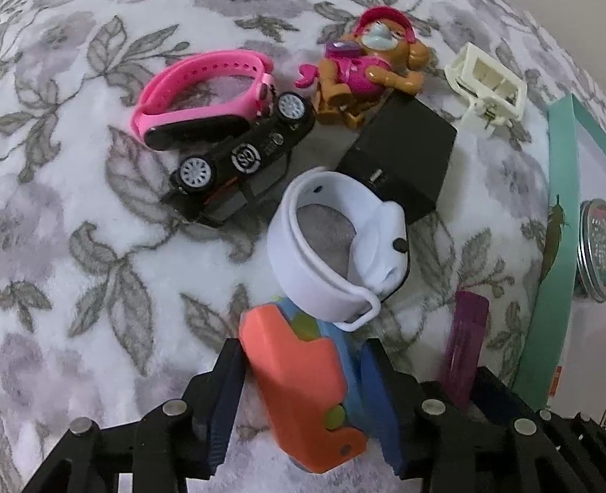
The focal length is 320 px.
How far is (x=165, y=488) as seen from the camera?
4.7 centimetres

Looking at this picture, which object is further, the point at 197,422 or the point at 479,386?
the point at 479,386

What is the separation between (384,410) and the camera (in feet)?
0.27

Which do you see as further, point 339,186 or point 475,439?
point 339,186

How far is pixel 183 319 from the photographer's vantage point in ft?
0.40

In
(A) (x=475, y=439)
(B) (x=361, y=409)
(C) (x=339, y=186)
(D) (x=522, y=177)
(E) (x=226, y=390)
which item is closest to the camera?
(A) (x=475, y=439)

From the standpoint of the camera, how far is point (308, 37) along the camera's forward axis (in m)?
0.16

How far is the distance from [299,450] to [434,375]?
76mm

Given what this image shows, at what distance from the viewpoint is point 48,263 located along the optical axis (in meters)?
0.11

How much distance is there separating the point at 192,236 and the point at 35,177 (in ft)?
0.31

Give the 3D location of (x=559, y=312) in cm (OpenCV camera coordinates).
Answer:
(14.2, 3.4, 13.3)

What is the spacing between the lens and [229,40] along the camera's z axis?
15.0 cm

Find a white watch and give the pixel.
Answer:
(327, 246)

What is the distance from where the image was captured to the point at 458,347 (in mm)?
133

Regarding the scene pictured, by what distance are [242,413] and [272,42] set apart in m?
0.19

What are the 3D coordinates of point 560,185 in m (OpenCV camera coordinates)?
(0.177, -0.045, 0.165)

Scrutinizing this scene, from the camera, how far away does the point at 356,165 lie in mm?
124

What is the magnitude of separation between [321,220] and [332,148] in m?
0.04
